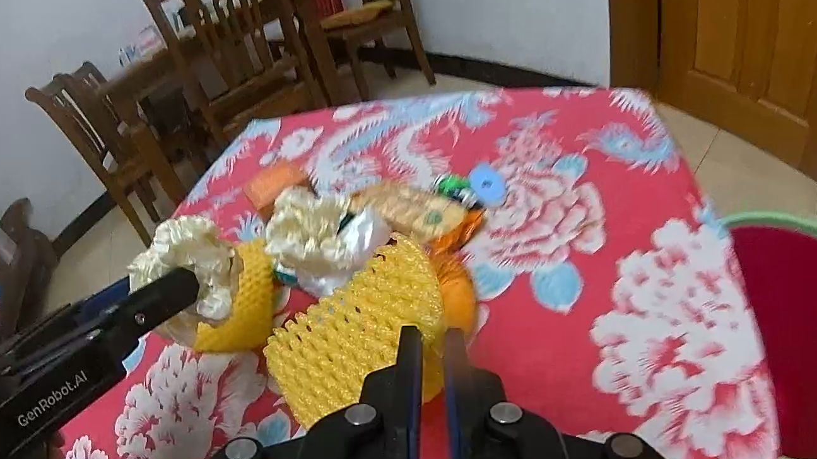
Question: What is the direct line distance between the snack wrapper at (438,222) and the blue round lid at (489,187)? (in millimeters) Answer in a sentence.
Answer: The estimated distance from the blue round lid at (489,187) to the snack wrapper at (438,222) is 68 mm.

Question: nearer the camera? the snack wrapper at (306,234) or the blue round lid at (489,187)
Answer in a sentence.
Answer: Of the blue round lid at (489,187) and the snack wrapper at (306,234), the one nearer the lens is the snack wrapper.

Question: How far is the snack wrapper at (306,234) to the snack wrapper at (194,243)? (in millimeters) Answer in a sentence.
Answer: The snack wrapper at (194,243) lies at a distance from the snack wrapper at (306,234) of about 72 mm.

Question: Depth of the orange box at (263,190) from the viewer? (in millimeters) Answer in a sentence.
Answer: The range from the camera to the orange box at (263,190) is 268 mm.

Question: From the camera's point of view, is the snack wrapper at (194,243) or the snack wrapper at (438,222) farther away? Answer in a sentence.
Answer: Of the snack wrapper at (438,222) and the snack wrapper at (194,243), the more remote from the camera is the snack wrapper at (438,222).

